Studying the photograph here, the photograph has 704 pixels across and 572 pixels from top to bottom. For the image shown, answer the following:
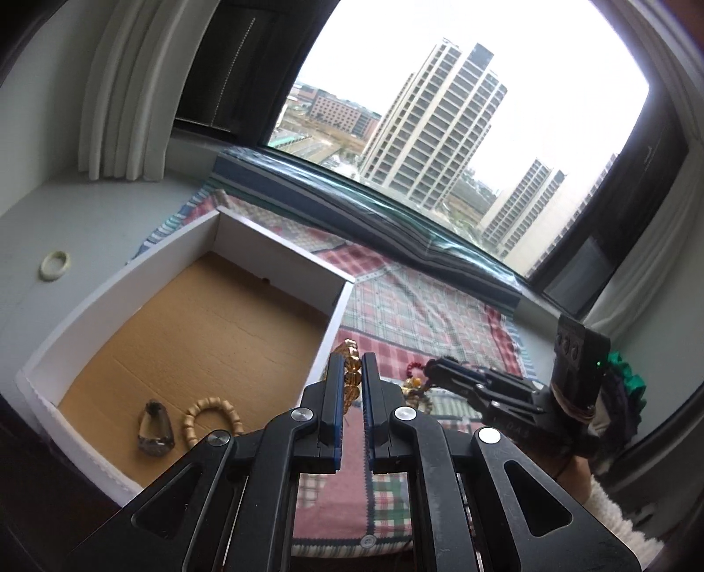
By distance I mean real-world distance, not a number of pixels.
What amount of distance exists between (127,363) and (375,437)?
1.290 feet

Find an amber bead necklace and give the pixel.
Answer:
[350, 373]

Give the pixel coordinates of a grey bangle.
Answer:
(155,428)

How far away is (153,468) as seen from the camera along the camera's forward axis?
212 millimetres

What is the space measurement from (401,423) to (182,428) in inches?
13.21

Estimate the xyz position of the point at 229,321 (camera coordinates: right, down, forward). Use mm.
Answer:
(-205, 52, 431)

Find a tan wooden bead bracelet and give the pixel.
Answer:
(210, 420)

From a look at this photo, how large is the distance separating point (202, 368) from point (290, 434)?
1.157 ft

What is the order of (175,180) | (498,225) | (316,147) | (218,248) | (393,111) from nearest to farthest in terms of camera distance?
1. (218,248)
2. (175,180)
3. (393,111)
4. (316,147)
5. (498,225)

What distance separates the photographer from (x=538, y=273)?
106.0 centimetres

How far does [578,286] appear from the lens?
1139 mm

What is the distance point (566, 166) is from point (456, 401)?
102.1cm

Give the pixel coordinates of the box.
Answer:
(110, 282)

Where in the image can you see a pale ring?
(55, 265)

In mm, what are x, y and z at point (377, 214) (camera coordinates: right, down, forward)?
(81, -224, 775)

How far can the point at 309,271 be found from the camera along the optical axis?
0.506 m

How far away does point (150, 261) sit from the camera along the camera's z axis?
1.079 feet

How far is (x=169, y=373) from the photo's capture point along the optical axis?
31.3 cm

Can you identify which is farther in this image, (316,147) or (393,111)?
(316,147)

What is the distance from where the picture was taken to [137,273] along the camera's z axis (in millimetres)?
306

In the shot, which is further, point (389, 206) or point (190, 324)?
point (389, 206)

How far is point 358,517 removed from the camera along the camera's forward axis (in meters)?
0.280
